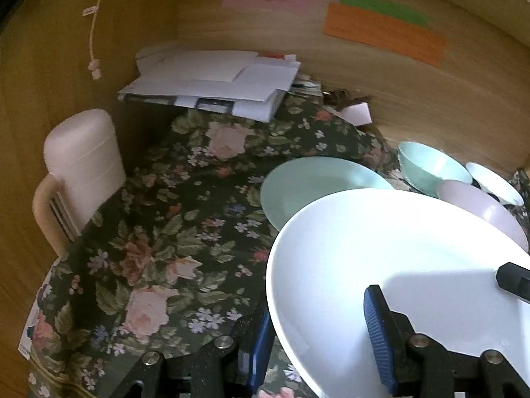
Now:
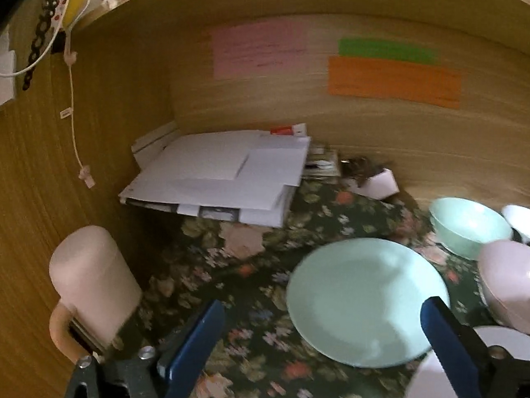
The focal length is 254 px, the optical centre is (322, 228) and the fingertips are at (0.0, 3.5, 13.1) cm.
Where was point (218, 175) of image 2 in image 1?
[217, 78]
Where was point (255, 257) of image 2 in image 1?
[234, 160]
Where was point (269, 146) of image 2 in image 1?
[264, 63]
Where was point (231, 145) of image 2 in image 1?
[230, 59]
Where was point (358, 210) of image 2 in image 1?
[333, 129]
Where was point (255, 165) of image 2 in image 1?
[250, 74]
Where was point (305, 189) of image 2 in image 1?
[291, 101]
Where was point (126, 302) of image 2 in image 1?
[112, 181]
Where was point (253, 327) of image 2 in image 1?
[226, 217]
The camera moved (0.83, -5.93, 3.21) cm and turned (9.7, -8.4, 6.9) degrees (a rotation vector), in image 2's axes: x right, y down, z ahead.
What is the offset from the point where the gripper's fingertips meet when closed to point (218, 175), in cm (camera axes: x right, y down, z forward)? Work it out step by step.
Same point in image 1: (217, 78)
Lens distortion: too large to triangulate
Depth by eye ~ 24.3 cm
Right of the camera ~ -10.8 cm
Down from the camera ~ -5.5 cm
Offset = (right, down, depth) - fingertips = (-10.8, -5.5, 24.3) - (0.0, 3.5, 13.1) = (-10.8, -9.0, 11.2) cm
If I closed now, would that point be between the fingertips? no
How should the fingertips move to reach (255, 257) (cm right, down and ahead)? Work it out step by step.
Same point in image 1: (234, 160)
Lens distortion: too large to triangulate
Depth by eye ~ 30.8 cm
Right of the camera ~ -8.4 cm
Down from the camera ~ 3.6 cm
Offset = (right, down, depth) - fingertips = (-8.4, 3.6, 30.8) - (0.0, 3.5, 13.1) = (-8.4, 0.1, 17.7) cm
If I closed now, would that point be between the fingertips? no
